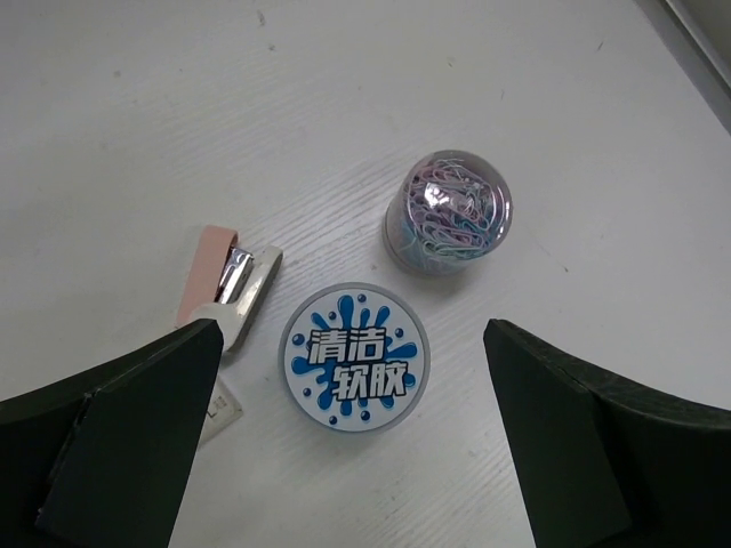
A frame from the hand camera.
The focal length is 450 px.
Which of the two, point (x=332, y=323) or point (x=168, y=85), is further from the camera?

point (x=168, y=85)

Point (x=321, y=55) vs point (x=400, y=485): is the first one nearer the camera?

nope

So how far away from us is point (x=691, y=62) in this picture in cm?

34.1 cm

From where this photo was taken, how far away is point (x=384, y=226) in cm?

27.1 cm

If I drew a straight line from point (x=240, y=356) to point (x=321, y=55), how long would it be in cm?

19.5 cm

